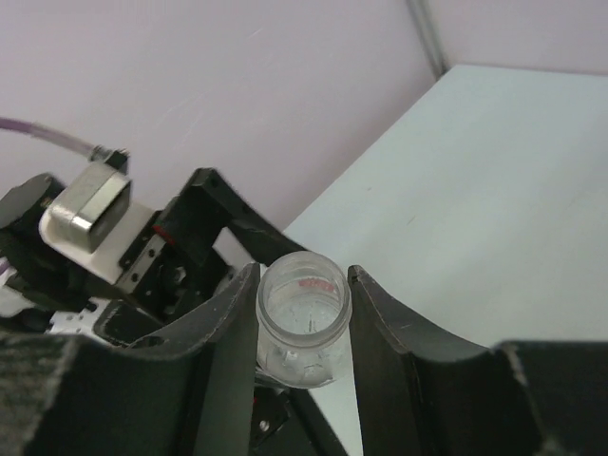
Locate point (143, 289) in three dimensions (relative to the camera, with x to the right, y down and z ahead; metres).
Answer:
(-0.111, 0.040, 0.249)

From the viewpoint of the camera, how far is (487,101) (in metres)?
0.73

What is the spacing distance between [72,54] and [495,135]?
72.2 centimetres

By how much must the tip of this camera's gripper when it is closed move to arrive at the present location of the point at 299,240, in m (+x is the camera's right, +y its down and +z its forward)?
(-0.017, 0.006, 0.640)

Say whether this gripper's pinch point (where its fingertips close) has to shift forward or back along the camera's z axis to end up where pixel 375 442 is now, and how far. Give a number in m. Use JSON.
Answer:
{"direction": "back", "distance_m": 0.065}

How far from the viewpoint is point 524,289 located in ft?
1.56

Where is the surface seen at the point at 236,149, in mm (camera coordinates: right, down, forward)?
(-150, -167, 772)

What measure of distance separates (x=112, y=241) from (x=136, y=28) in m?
0.52

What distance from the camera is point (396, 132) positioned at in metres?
0.84

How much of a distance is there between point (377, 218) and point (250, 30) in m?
0.42

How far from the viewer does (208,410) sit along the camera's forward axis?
0.07m

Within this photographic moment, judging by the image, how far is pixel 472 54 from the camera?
813 mm

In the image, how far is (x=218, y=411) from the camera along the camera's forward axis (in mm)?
73

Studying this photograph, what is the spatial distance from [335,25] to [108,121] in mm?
482

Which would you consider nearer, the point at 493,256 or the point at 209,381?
the point at 209,381

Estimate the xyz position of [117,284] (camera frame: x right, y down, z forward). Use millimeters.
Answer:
(-122, 35, 236)

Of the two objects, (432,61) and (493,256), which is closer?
(493,256)

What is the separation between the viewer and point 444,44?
859 mm

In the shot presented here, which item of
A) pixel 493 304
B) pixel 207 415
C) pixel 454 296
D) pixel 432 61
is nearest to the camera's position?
pixel 207 415

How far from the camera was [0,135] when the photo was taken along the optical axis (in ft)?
1.88

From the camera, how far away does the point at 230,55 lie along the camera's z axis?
0.69 m

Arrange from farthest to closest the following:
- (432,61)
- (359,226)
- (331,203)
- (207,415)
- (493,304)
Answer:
(432,61) → (331,203) → (359,226) → (493,304) → (207,415)

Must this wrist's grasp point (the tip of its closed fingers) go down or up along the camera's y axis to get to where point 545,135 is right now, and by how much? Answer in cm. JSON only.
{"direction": "up", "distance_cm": 17.3}

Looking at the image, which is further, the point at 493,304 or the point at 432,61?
the point at 432,61

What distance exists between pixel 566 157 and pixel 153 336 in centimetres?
65.6

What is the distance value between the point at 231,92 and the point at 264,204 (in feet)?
0.84

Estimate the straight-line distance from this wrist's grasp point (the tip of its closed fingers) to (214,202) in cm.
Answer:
15.4
